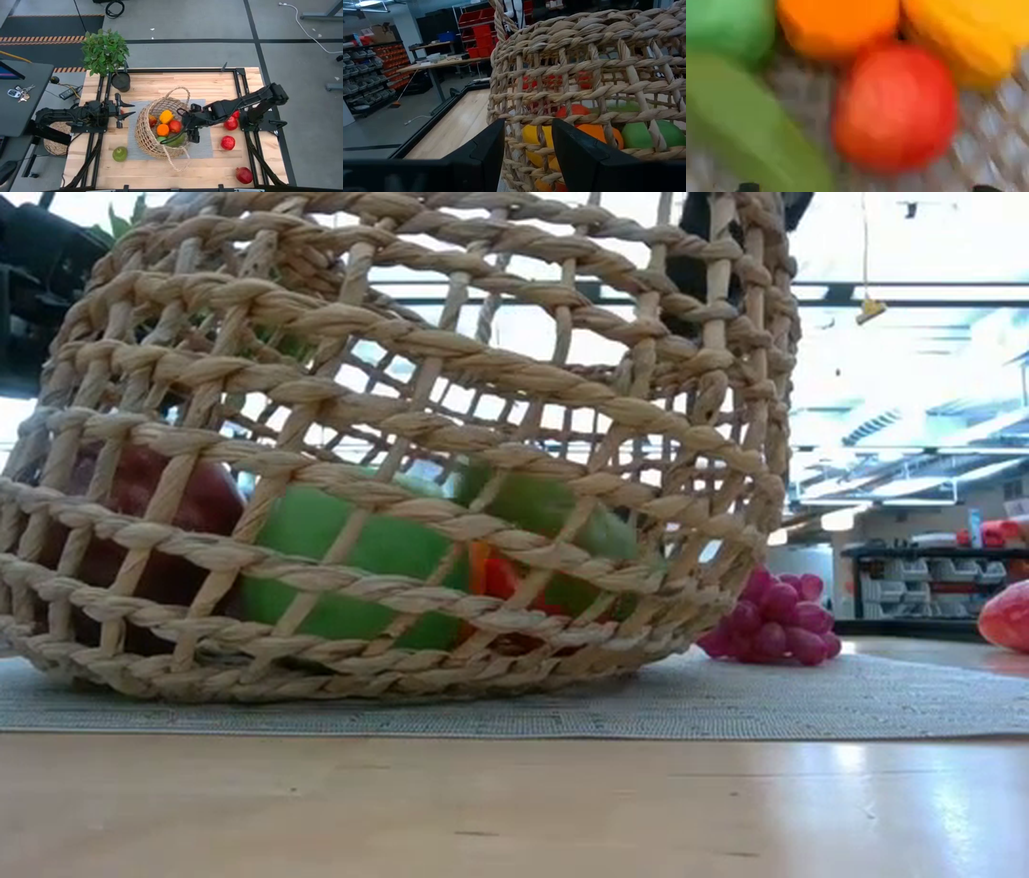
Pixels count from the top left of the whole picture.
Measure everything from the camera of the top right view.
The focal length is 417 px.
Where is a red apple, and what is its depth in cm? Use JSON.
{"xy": [894, 108], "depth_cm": 20.3}
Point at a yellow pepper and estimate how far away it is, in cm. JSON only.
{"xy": [978, 4], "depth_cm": 21.9}
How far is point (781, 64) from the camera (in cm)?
27.2
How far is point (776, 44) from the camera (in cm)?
26.3
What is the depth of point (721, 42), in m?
0.23
